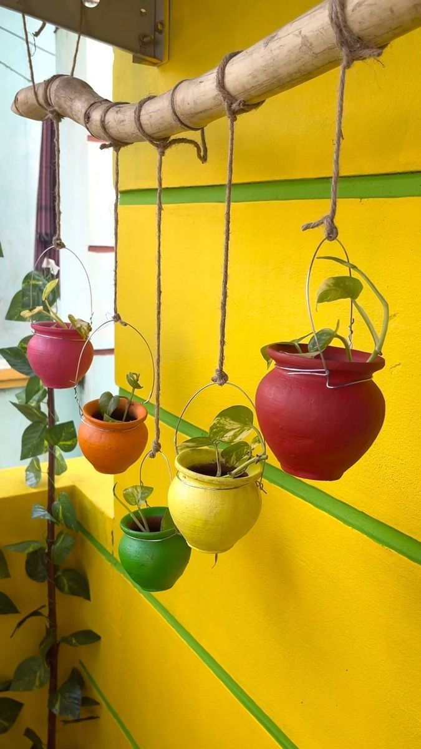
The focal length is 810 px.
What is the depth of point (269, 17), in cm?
101.6
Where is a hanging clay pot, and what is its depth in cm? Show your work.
Position in the image: (320, 409)
Endpoints: (312, 479), (329, 347)
Size in pixels = √((329 − 312)² + (479 − 347)²) = 133 px
Real size ≈ 12.2 cm
Distance = focal length × real size ÷ size in pixels = 810 × 12.2 ÷ 133 = 74.3 cm
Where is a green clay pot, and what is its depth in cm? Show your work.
Position in the image: (153, 552)
Endpoints: (134, 512), (168, 588)
Size in pixels = √((168 − 134)² + (588 − 512)²) = 83 px
Real size ≈ 10.6 cm
Distance = focal length × real size ÷ size in pixels = 810 × 10.6 ÷ 83 = 103.4 cm
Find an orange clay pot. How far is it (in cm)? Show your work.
Position in the image: (112, 437)
Endpoints: (83, 454), (147, 414)
Size in pixels = √((147 − 83)² + (454 − 414)²) = 75 px
Real size ≈ 10.0 cm
Distance = focal length × real size ÷ size in pixels = 810 × 10.0 ÷ 75 = 108.0 cm
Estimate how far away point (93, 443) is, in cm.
107.6
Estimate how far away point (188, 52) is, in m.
1.183
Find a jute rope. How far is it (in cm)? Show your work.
Position in the image: (161, 152)
Endpoints: (155, 454), (173, 95)
Size in pixels = √((173 − 155)² + (454 − 95)²) = 359 px
Real size ≈ 46.4 cm
Distance = focal length × real size ÷ size in pixels = 810 × 46.4 ÷ 359 = 104.7 cm
